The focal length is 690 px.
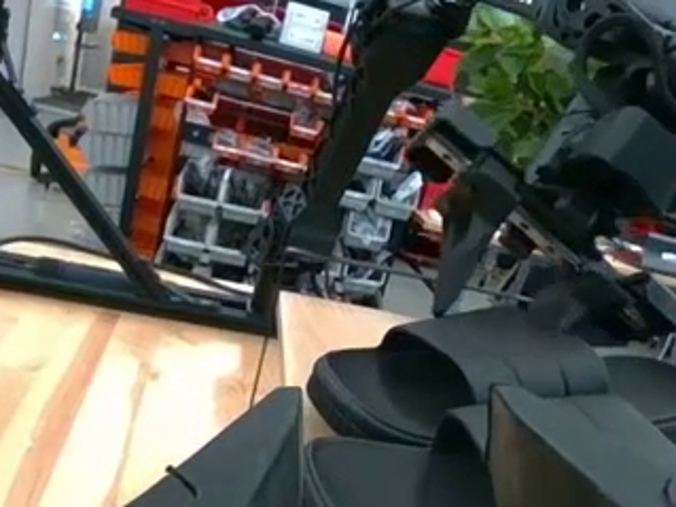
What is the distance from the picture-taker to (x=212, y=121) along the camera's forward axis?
235.4 centimetres

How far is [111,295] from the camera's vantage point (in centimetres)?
73.4

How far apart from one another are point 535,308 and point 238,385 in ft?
1.13

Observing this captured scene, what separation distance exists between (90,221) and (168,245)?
1.59 m

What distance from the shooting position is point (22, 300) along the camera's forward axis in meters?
0.70

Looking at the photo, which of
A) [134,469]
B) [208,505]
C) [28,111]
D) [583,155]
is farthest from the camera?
[28,111]

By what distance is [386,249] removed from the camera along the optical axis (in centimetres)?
231.9

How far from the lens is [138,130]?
2.40m

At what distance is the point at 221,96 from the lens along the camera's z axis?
91.01 inches

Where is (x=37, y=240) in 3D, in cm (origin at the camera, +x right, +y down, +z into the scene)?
(-37.0, -1.5, 83.4)

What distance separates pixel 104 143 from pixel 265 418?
2.60 metres

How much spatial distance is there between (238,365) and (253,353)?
0.04 m

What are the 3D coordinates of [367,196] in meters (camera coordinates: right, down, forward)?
(0.094, -0.181, 2.226)

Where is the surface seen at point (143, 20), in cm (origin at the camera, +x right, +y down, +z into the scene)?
(-66.4, -78.9, 235.7)

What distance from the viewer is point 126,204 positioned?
2420mm

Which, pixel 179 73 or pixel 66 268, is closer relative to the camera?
pixel 66 268

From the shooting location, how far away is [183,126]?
7.742 feet

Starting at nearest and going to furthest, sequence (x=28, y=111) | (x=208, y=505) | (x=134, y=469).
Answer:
(x=208, y=505) → (x=134, y=469) → (x=28, y=111)

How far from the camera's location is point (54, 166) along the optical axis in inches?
27.46

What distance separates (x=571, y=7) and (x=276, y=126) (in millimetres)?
1905

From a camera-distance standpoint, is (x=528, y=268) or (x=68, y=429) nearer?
(x=528, y=268)

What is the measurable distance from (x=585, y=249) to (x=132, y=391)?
1.284 feet

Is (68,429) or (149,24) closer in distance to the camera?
(68,429)
